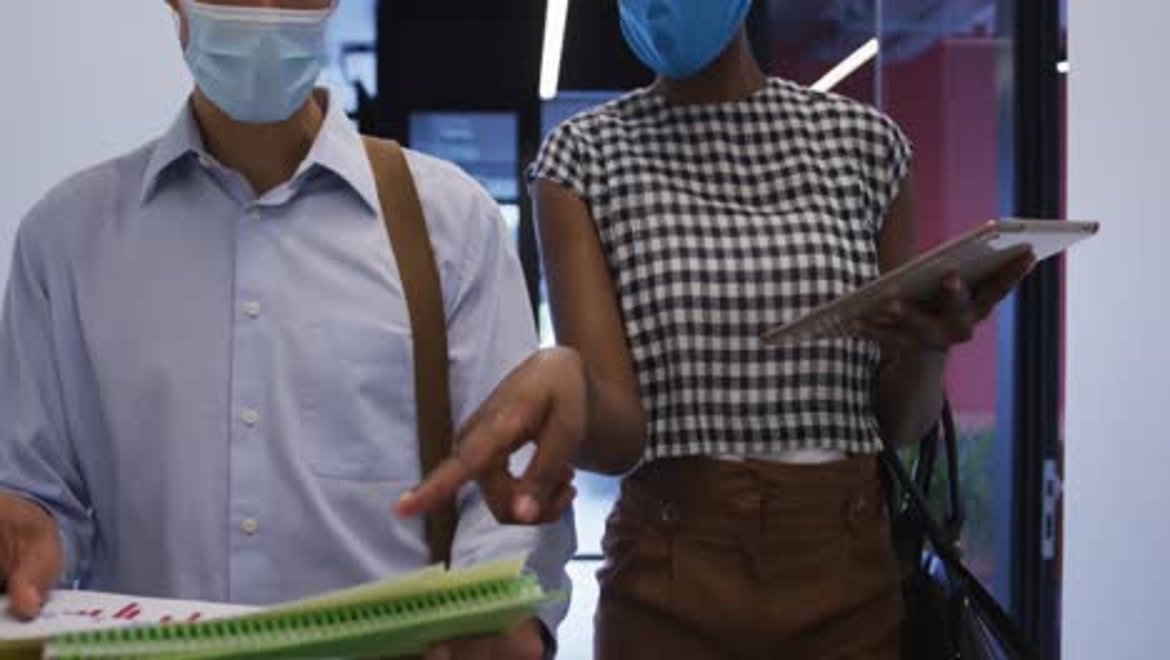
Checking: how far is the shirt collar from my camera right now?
1.52 m.
